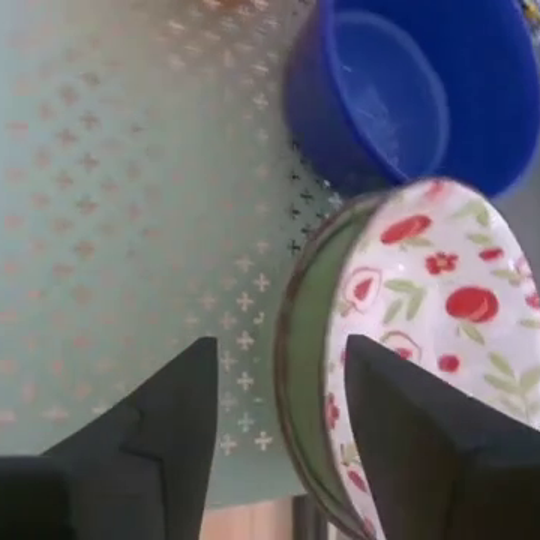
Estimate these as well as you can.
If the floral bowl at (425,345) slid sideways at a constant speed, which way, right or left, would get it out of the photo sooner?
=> Right
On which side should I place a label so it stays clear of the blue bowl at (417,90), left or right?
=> Left
